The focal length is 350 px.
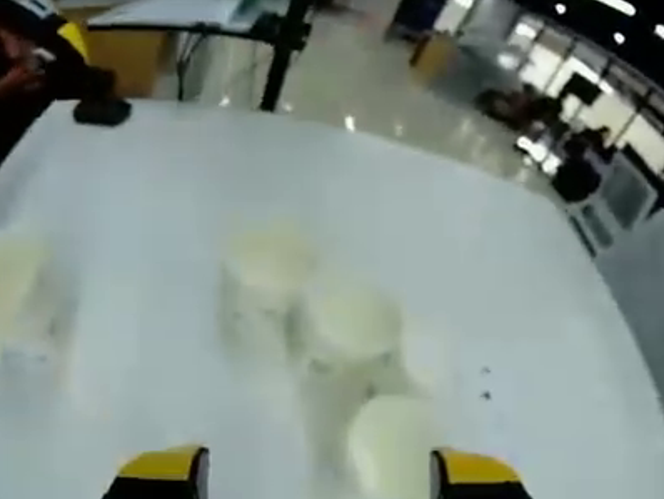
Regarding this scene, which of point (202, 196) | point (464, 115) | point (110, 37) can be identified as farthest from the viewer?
point (464, 115)

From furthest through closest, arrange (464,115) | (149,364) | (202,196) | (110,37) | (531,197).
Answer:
(464,115) > (110,37) > (531,197) > (202,196) > (149,364)

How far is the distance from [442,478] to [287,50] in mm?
715

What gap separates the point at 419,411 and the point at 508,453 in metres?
0.19

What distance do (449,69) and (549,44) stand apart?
1721 millimetres

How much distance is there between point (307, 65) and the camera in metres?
3.61

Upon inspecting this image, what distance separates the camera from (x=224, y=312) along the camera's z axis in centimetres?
29.4

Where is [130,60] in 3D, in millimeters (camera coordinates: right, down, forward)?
(-997, -1012, 1423)

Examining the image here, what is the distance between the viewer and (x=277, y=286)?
23.8cm

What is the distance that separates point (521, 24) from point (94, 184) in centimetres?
597.1

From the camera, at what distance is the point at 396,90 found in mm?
4032

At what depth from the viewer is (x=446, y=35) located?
14.775ft

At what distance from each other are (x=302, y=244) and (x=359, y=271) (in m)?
0.13

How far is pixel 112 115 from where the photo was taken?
425mm

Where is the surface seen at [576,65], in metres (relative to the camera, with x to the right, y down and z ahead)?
(3.616, -2.874, 3.825)

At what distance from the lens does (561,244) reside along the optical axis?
707 mm

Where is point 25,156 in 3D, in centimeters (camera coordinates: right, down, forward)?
(-40.7, -14.6, 33.5)

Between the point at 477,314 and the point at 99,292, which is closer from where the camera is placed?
the point at 99,292

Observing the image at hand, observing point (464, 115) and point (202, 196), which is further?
point (464, 115)

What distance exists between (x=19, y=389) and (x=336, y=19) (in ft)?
20.61

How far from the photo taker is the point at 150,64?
1474 millimetres

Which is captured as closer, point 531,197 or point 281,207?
point 281,207

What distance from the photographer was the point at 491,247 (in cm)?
54.1
